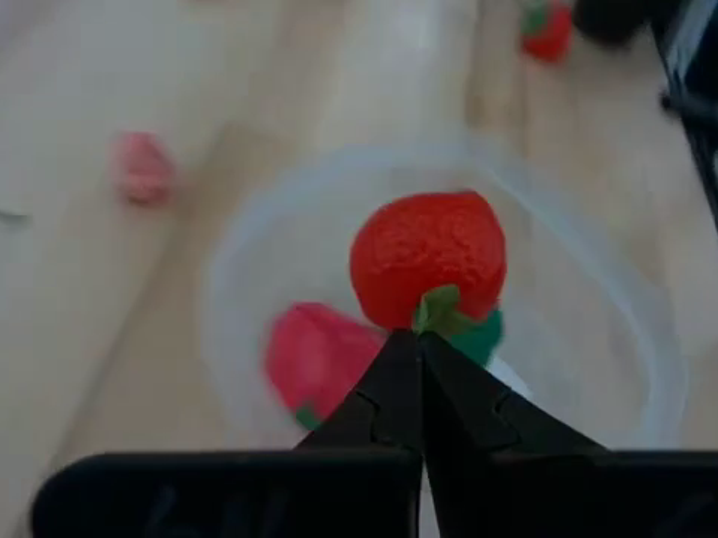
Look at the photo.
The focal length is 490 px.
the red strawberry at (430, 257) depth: 117 millimeters
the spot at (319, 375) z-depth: 160 millimeters
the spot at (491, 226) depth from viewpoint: 128 millimeters
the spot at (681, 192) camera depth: 389 millimeters
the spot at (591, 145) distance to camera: 384 millimeters
